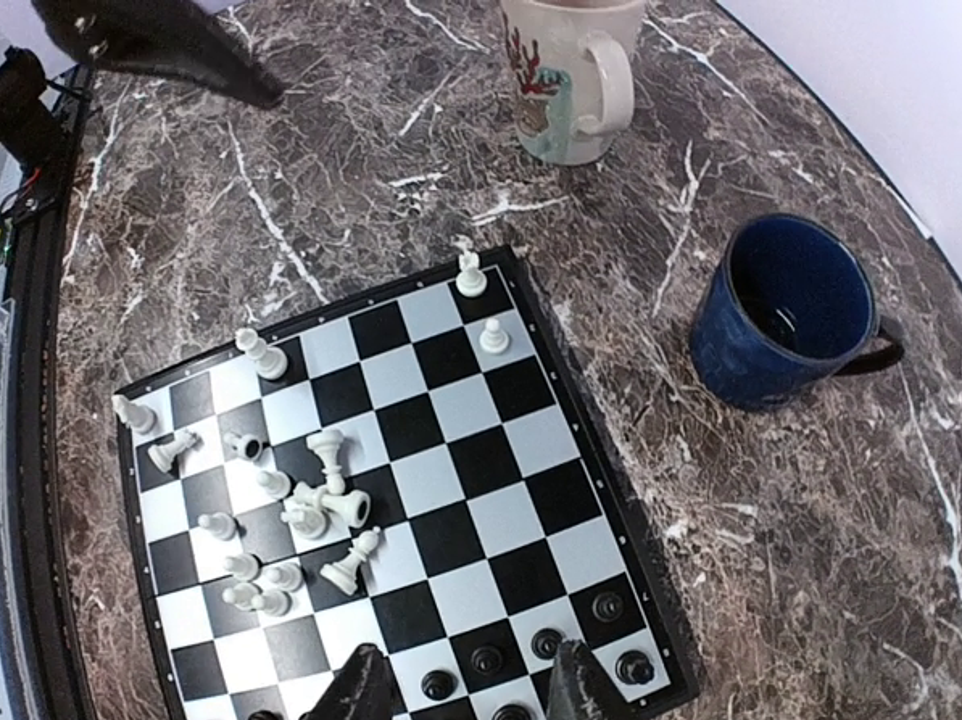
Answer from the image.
<question>On which side, left or right, of the fingers is the white mug at pixel 571,49?</question>
<answer>right</answer>
<question>What's the gripper-frame vertical offset between the gripper's line and the white mug at pixel 571,49? Answer in centimetres. Roughly is fine. Leave out the unit. Use signs: + is up.</question>
<answer>15</answer>
<question>how far left or right do the fingers have to go to be in line with the dark blue mug at pixel 785,321
Answer in centimetres. Roughly is fine. Leave out the unit. Count right as positive.</question>
<answer>19</answer>
<question>Estimate the distance between the fingertips and the board at pixel 474,451. Answer in centimetres. Roughly is fine. Leave out the unit.</question>
<answer>20</answer>
